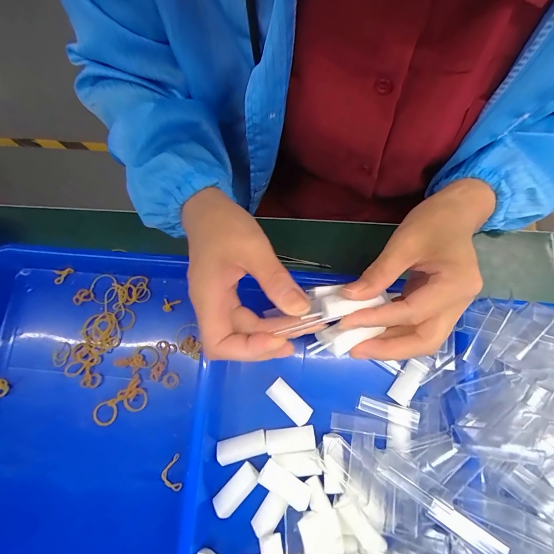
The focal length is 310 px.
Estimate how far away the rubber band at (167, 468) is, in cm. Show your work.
Opposite edges: (175, 454), (178, 491)
Real size ≈ 3.5 cm
Size in the image = √((178 - 175)² + (491 - 454)²) = 37 px
Depth = focal length · real size / size in the image = 310 · 3.5 / 37 = 29.3 cm
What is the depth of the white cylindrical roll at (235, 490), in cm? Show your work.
Opposite edges: (256, 469), (216, 514)
Real size ≈ 5.5 cm
Size in the image = √((256 - 216)² + (514 - 469)²) = 60 px
Depth = focal length · real size / size in the image = 310 · 5.5 / 60 = 28.4 cm
